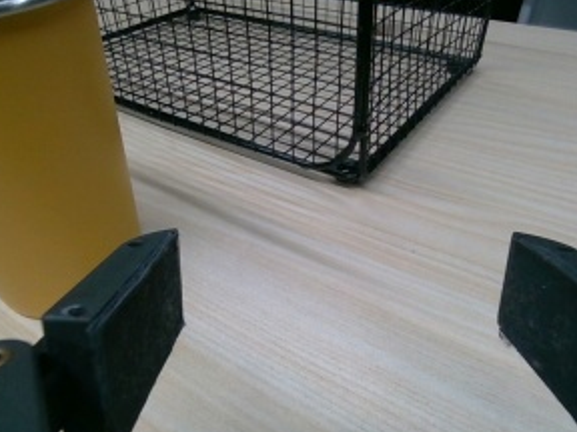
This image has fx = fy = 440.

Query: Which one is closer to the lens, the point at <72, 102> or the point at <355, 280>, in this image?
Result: the point at <72, 102>
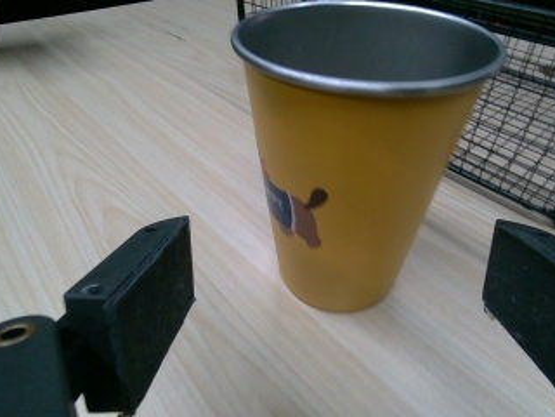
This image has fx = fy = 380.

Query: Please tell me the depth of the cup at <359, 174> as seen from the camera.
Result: 11.4 centimetres
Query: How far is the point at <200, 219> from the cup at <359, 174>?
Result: 13.0 centimetres
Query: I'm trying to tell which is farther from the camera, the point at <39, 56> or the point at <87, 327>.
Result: the point at <39, 56>
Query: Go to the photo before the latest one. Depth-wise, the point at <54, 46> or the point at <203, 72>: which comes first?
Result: the point at <54, 46>
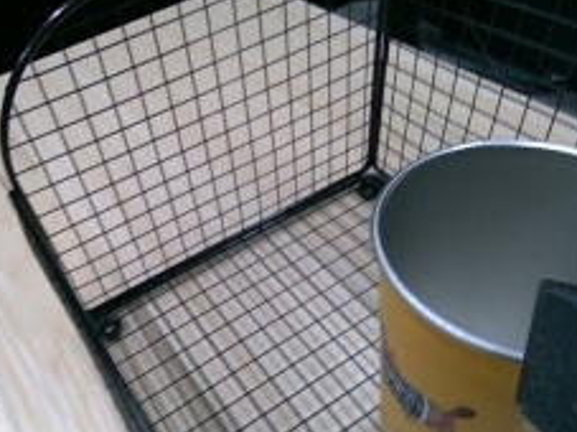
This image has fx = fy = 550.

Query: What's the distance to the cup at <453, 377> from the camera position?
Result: 15.7 centimetres
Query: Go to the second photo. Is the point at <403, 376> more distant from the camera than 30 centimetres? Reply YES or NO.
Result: NO
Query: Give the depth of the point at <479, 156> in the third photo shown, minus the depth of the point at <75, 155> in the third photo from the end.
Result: 5.8 centimetres
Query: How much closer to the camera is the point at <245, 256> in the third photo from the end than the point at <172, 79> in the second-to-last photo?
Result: 17.9 centimetres
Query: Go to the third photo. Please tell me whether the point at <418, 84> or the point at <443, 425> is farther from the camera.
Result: the point at <418, 84>
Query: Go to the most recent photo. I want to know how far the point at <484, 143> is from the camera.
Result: 19.3 centimetres
